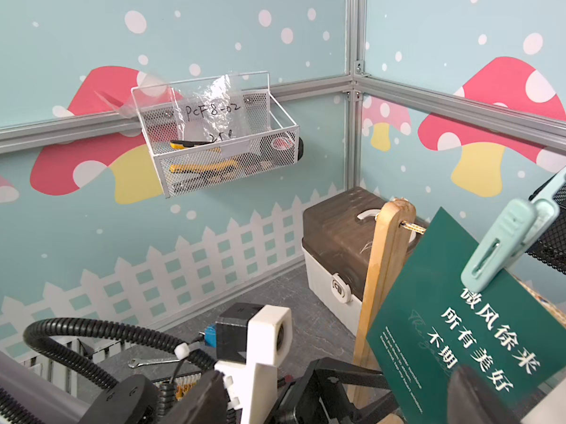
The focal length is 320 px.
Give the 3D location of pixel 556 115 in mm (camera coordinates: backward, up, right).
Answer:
(-421, 137, 414)

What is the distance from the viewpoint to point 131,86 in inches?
24.01

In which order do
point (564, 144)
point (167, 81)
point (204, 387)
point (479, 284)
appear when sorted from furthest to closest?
point (167, 81) > point (564, 144) > point (479, 284) > point (204, 387)

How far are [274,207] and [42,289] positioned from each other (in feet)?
1.601

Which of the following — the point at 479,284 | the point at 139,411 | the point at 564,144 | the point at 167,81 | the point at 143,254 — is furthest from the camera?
the point at 143,254

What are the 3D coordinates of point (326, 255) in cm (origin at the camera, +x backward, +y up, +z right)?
(-63.6, -8.1, 9.3)

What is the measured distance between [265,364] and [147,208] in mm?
568

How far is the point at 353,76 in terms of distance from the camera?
767mm

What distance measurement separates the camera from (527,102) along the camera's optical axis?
0.453 m

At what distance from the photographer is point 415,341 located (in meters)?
0.213

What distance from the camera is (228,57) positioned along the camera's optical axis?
25.81 inches

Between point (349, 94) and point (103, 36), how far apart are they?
51.1cm

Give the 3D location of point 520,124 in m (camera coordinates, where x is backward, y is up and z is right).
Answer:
(-0.442, 0.127, 0.370)

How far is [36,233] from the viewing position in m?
0.643

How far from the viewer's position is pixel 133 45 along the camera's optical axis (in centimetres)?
58.7

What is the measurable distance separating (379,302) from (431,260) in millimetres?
81

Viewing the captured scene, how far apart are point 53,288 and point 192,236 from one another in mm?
262

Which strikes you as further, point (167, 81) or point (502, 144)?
point (167, 81)

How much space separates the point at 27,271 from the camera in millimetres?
663

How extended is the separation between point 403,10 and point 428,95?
7.15 inches

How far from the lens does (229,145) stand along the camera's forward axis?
56.0 centimetres

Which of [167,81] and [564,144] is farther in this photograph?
[167,81]

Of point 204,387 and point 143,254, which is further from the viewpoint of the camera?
point 143,254
